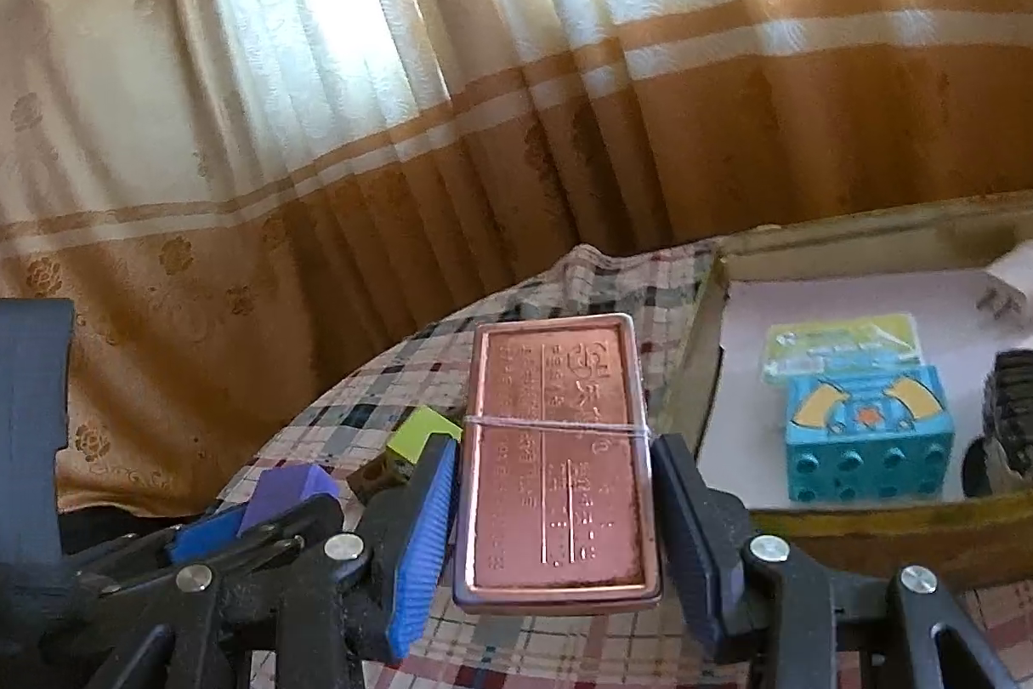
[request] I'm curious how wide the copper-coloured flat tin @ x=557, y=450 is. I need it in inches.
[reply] Roughly 1.6 inches.
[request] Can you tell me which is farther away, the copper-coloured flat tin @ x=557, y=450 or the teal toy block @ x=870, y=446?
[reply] The teal toy block lies farther out.
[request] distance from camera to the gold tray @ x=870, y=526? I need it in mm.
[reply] About 116 millimeters from the camera.
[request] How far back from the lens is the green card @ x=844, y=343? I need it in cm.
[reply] Approximately 20.3 centimeters.
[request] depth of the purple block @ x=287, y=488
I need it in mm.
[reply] Roughly 188 millimeters.
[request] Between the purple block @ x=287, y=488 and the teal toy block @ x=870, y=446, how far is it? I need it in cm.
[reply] Estimated: 22.2 centimeters.
